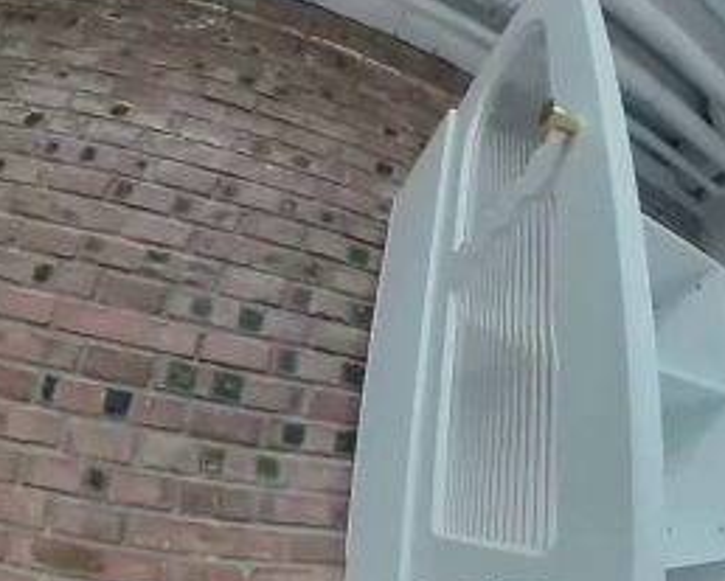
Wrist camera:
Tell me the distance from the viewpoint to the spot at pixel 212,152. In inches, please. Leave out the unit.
33.3
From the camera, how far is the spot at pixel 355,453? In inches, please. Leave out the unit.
24.4
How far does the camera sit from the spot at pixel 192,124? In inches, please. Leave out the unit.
33.9
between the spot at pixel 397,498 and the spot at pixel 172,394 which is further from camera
spot at pixel 172,394
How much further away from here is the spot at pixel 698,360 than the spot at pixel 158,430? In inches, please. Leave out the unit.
3.8
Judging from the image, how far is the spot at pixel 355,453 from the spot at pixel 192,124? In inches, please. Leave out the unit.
27.7
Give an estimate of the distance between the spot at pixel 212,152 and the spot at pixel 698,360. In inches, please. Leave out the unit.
43.0
